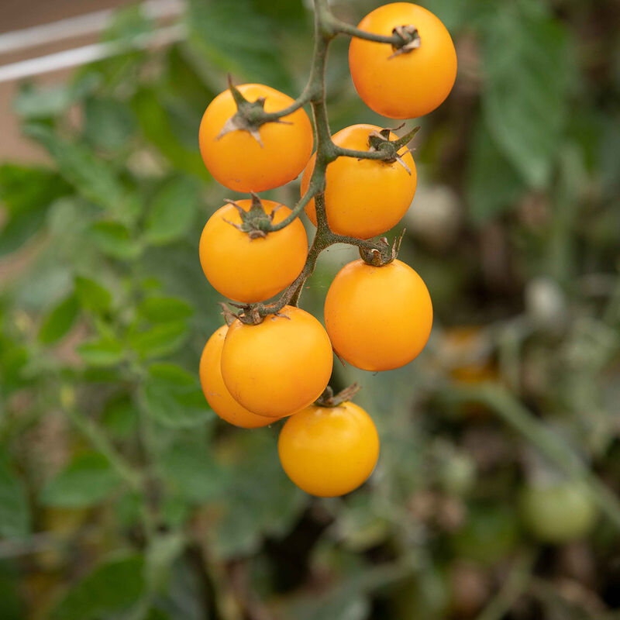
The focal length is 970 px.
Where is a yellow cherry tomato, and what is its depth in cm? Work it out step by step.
Position in the image: (245, 148)
Opposite edges: (198, 139), (311, 145)
Apparent size = √((311 - 198)² + (145 - 139)²) = 113 px
Physical size ≈ 2.6 cm
Depth = focal length · physical size / apparent size = 970 · 2.6 / 113 = 22.3 cm
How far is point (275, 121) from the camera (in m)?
0.22
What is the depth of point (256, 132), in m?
0.22
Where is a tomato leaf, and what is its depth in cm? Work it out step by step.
Position in the image: (81, 483)
Opposite edges: (41, 501), (112, 469)
Apparent size = √((112 - 41)² + (501 - 469)²) = 78 px
Physical size ≈ 2.8 cm
Depth = focal length · physical size / apparent size = 970 · 2.8 / 78 = 34.8 cm
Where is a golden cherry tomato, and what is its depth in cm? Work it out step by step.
Position in the image: (363, 187)
Opposite edges: (353, 236), (376, 126)
Apparent size = √((376 - 353)² + (236 - 126)²) = 112 px
Physical size ≈ 2.7 cm
Depth = focal length · physical size / apparent size = 970 · 2.7 / 112 = 23.4 cm
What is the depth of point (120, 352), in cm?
31.7
